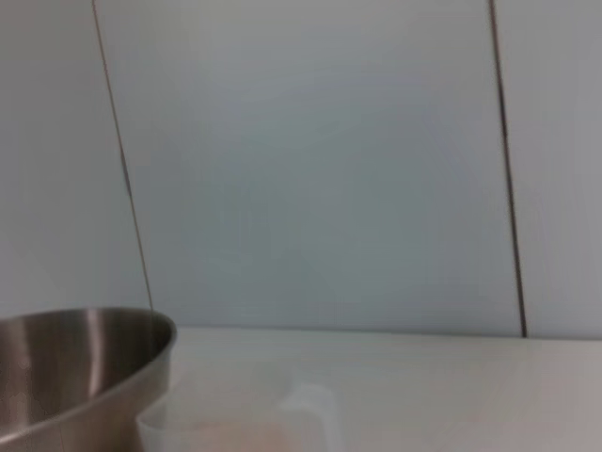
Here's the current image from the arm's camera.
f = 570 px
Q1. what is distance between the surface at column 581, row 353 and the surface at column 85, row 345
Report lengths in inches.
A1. It comes to 14.9in.

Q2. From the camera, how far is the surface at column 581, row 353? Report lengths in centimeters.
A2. Roughly 46.2cm from the viewpoint.

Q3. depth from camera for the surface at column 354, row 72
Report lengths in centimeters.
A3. Maybe 50.4cm.

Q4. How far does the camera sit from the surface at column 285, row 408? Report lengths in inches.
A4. Depth: 17.6in.

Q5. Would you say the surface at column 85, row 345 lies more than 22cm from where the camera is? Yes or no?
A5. yes

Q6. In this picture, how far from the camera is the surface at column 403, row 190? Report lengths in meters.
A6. Around 0.510m.

